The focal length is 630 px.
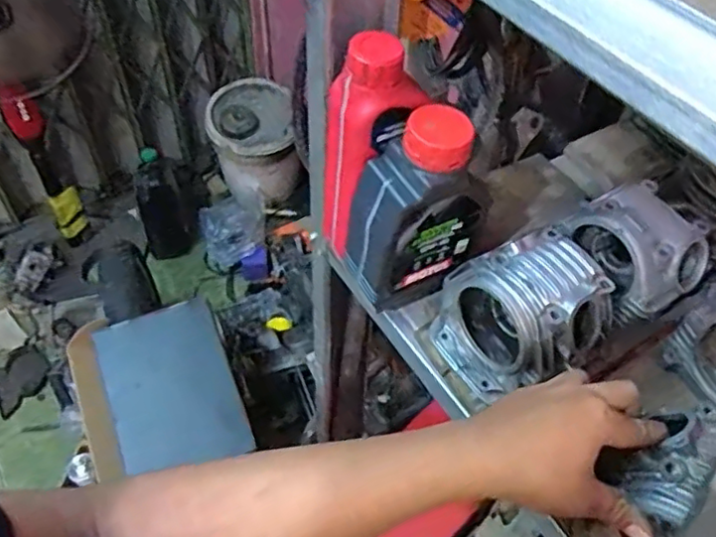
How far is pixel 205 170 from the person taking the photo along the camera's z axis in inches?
84.37

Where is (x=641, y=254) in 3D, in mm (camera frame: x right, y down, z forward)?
(256, -13, 558)

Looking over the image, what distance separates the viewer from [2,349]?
1720 millimetres

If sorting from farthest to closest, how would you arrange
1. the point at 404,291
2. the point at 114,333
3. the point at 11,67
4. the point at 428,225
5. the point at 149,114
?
the point at 149,114 → the point at 11,67 → the point at 114,333 → the point at 404,291 → the point at 428,225

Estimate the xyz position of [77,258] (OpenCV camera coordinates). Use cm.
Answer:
(-86.6, -3.1, 200.0)

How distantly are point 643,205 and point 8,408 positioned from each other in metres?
1.64

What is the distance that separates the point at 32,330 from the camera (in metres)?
1.79

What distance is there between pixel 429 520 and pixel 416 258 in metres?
0.55

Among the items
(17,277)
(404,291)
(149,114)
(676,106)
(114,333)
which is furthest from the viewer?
(149,114)

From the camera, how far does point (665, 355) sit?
57.5 cm

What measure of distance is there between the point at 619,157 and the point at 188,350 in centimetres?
86.3

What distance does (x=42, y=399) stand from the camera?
1.68 m

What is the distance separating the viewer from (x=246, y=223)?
6.260ft

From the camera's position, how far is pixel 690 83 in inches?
9.44

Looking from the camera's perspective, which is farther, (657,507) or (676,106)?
(657,507)

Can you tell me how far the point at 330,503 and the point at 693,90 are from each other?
289 millimetres

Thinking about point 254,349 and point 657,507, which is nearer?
point 657,507

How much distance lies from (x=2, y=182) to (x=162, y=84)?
58.5cm

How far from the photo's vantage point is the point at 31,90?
1.51 metres

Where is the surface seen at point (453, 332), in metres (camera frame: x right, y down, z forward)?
(0.089, 0.059, 0.584)

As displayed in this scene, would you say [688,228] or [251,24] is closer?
[688,228]

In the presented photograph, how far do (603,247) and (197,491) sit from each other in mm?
435

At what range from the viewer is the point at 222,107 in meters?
1.90
